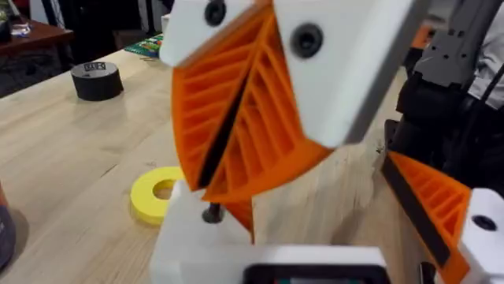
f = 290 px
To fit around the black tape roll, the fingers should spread 3.4 in.
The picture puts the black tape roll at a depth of 21.4 in.
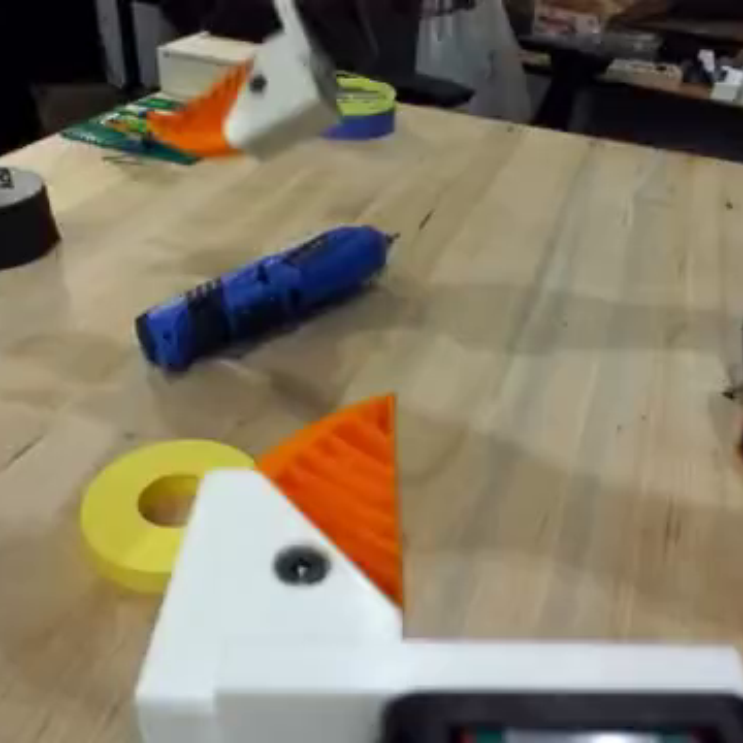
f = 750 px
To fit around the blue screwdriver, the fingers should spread 1.9 in.
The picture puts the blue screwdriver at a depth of 19.6 in.
